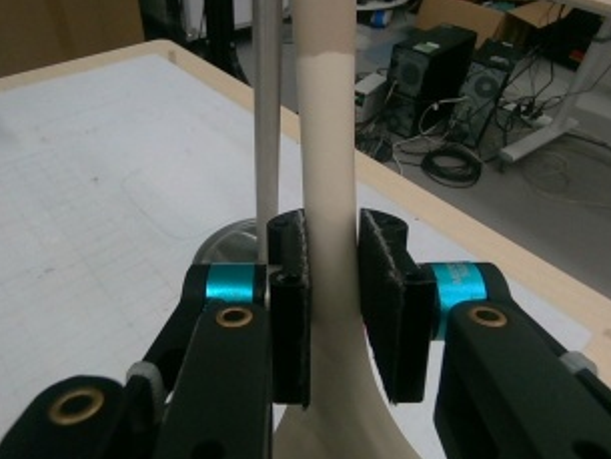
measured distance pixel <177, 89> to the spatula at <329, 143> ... 0.7 metres
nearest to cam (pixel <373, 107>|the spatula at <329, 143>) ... the spatula at <329, 143>
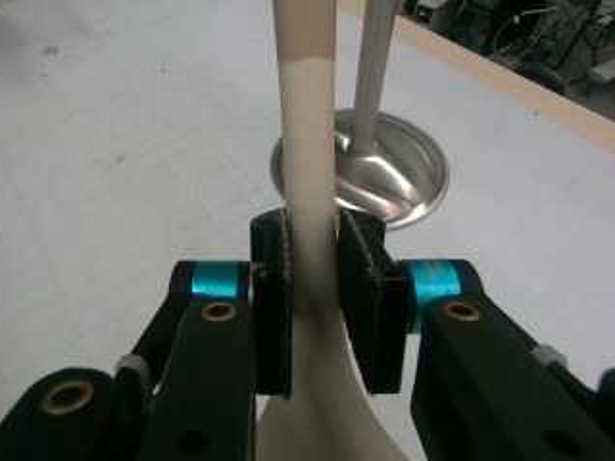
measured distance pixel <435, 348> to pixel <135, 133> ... 0.4 metres
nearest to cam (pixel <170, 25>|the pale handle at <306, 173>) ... the pale handle at <306, 173>
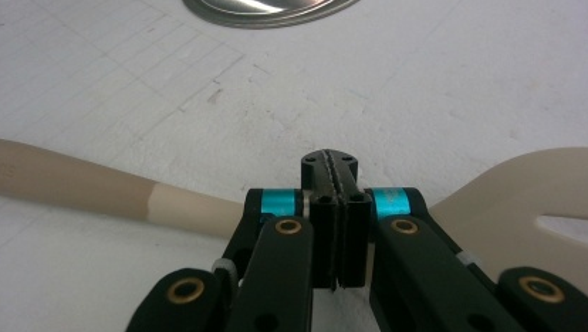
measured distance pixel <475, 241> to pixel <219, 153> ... 0.1 metres
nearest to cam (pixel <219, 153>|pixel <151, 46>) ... pixel <219, 153>
